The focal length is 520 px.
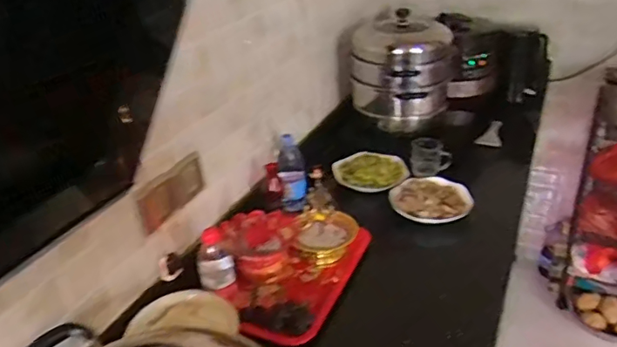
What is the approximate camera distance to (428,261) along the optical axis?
4.701 feet

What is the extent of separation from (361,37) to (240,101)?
50.0 cm

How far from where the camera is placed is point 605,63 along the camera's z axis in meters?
2.10

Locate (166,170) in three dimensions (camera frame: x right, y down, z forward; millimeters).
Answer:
(-260, -6, 954)

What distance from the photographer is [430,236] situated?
4.685 ft

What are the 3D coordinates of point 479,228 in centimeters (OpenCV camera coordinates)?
(46.7, 15.1, 142.8)

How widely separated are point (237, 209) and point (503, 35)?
1171 mm

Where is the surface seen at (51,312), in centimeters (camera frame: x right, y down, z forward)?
(-37.6, 20.4, 76.8)

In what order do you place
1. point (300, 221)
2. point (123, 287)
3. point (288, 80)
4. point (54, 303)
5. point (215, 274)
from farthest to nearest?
1. point (288, 80)
2. point (300, 221)
3. point (215, 274)
4. point (123, 287)
5. point (54, 303)

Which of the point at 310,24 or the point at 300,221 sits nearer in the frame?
the point at 300,221

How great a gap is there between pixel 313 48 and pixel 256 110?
305 millimetres

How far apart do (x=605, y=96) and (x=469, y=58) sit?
521 mm

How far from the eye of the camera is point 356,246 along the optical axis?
116.3 centimetres

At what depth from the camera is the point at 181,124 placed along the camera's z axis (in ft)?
3.22

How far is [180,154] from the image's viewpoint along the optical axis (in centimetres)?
99.6

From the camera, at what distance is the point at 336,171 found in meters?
1.44

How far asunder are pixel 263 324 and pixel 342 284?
0.803 feet

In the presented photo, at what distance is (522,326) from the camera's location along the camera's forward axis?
6.275 ft

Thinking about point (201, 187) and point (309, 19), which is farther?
point (309, 19)

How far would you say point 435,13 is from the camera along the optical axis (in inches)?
75.70

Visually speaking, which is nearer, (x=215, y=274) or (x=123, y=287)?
(x=123, y=287)

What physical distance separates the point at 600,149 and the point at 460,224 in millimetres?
963

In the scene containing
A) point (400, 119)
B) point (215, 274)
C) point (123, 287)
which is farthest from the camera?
point (400, 119)
